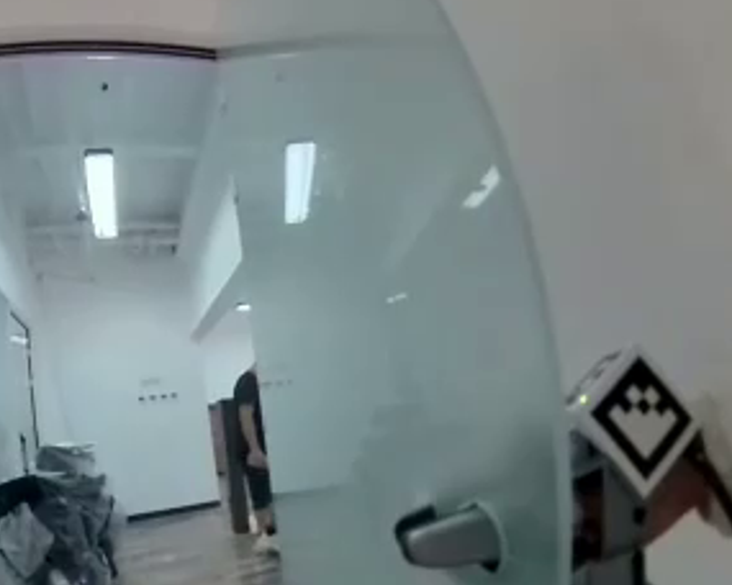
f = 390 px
is the surface at (127, 270) nearer to camera compared to the surface at (206, 106)
Answer yes or no. no
Which one is less deep in the scene, the surface at (73, 460) or the surface at (91, 319)? the surface at (73, 460)
Which has the lower depth value, the surface at (178, 573) or the surface at (132, 114)? the surface at (178, 573)
Using depth, how far is the surface at (127, 270) from the surface at (206, 106)? 6.9 feet
